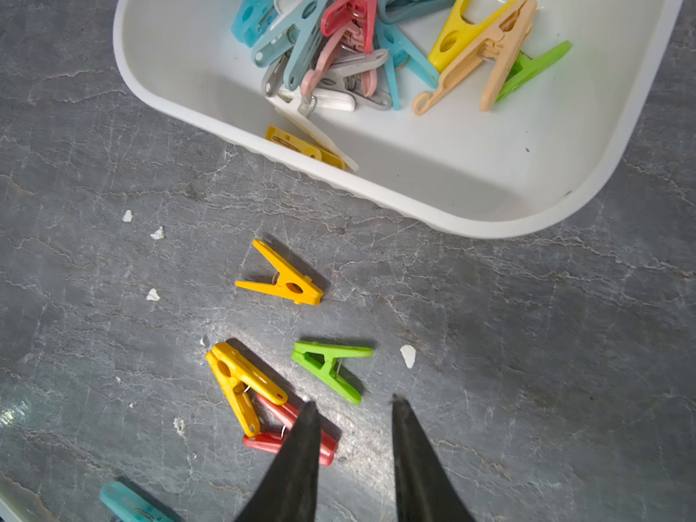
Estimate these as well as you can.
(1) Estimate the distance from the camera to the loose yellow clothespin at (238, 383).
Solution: approximately 18.3 cm
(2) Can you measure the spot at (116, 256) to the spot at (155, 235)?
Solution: approximately 3.5 cm
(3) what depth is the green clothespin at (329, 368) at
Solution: approximately 17.4 cm
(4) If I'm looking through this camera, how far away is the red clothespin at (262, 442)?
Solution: approximately 17.8 cm
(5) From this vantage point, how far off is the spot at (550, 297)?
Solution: approximately 16.5 cm
